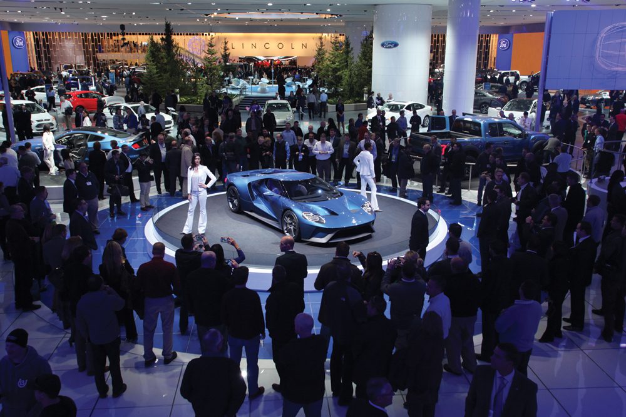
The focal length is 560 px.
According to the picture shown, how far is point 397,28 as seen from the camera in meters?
28.1

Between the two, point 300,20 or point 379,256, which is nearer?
point 379,256

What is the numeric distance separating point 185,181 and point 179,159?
0.59 metres

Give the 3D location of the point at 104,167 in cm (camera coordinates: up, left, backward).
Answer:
(98, 495, -1323)

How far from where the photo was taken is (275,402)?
245 inches

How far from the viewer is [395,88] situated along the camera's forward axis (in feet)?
95.2

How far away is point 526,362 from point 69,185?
8882mm

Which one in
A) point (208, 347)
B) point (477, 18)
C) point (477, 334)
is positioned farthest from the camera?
point (477, 18)

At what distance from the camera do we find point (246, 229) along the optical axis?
11836mm

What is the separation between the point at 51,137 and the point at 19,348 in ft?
42.8

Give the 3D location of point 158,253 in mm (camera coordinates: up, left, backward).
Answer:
(-549, 1881, -6781)

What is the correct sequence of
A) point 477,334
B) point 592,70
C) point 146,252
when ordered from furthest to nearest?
1. point 592,70
2. point 146,252
3. point 477,334

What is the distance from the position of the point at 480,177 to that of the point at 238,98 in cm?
2384

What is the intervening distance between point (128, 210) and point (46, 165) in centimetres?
497

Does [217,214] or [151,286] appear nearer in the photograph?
[151,286]

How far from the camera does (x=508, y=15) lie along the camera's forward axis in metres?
36.7

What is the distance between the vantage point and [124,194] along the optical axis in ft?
43.2

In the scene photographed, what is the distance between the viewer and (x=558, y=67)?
1784cm

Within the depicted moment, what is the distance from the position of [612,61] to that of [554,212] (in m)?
11.3

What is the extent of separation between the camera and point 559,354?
7250 mm

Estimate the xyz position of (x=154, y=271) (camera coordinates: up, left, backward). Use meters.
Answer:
(-0.75, 1.89, -6.63)

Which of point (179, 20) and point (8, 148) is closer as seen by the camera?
point (8, 148)

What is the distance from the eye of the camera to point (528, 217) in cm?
916
